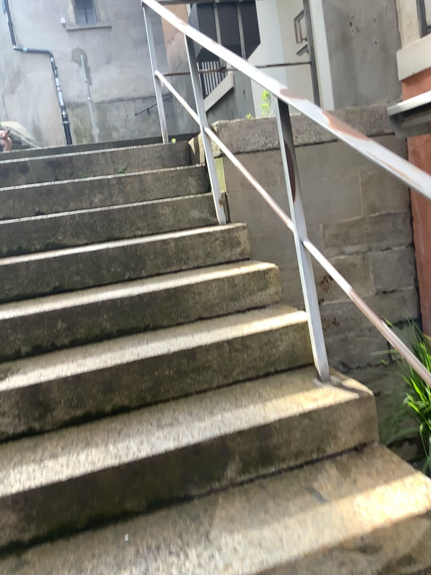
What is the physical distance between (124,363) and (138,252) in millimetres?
728

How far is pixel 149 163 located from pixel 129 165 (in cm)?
13

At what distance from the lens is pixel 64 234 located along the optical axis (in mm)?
2322

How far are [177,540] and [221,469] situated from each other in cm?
23

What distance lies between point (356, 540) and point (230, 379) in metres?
0.67

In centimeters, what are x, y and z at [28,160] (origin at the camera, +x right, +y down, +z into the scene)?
(-115, -77, 297)

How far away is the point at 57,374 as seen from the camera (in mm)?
1560

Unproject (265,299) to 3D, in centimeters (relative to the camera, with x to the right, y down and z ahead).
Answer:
(21, 5, 205)

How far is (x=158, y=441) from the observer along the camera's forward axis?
54.3 inches

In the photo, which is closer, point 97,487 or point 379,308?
point 97,487

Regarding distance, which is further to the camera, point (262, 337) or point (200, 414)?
point (262, 337)

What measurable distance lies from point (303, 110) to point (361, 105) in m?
1.96

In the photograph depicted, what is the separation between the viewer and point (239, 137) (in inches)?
100

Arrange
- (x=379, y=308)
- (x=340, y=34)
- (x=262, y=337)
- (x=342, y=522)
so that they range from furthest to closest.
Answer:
(x=340, y=34) → (x=379, y=308) → (x=262, y=337) → (x=342, y=522)

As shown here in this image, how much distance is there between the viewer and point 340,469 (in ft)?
4.65

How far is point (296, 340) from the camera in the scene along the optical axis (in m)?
1.76

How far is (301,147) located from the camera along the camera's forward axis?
2.64m

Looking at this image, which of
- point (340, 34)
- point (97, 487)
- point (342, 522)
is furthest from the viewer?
point (340, 34)

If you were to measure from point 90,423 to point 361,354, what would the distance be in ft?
5.68

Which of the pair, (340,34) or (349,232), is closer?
(349,232)

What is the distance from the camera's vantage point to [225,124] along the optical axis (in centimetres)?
254

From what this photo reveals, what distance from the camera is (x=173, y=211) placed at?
2.57 metres

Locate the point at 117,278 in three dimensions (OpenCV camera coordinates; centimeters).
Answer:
(-43, -4, 212)
